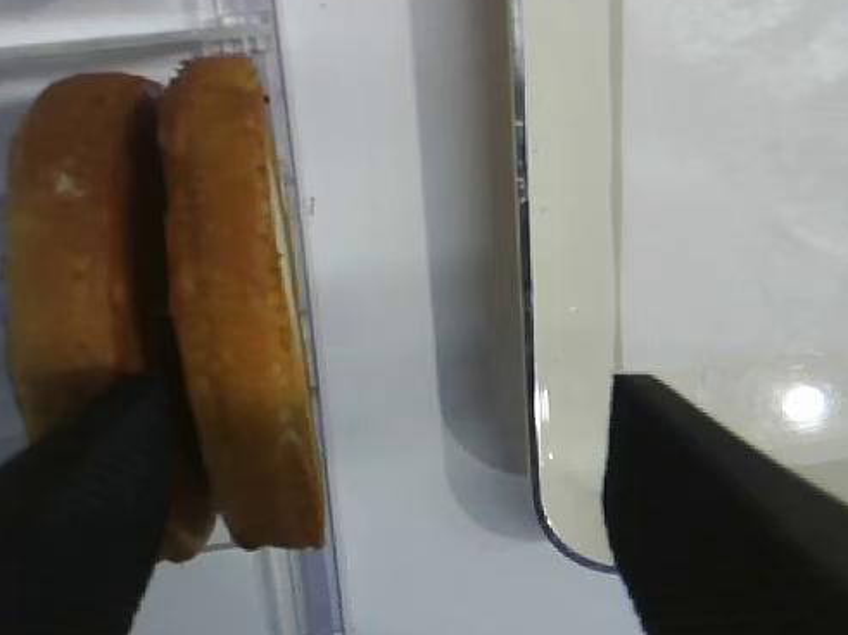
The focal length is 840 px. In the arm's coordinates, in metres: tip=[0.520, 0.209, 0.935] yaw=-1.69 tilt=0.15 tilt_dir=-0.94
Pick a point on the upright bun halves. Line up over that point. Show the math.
Upright bun halves: at (239, 308)
Going straight down, the gripper lands at: (338, 231)
Gap right in the image: about -0.022 m
Gap up in the image: about 0.015 m, after correcting for the viewing angle (in raw pixels, the point is below the landing spot)
Image right, in the arm's axes = (cos(yaw), sin(yaw)) = (cos(-1.69), sin(-1.69)) = (-0.119, -0.993)
Image up, in the arm's axes = (-sin(yaw), cos(yaw)) = (0.993, -0.119)
Move = gap right * image right + gap up * image up = -0.022 * (-0.119, -0.993) + 0.015 * (0.993, -0.119) = (0.018, 0.020) m
Target = tip + move = (0.520, 0.209) + (0.018, 0.020) = (0.538, 0.229) m
Length of the move = sqrt(0.018^2 + 0.020^2) = 0.027 m
Lined up already (within 0.02 m)? 0.027 >= 0.02, so no
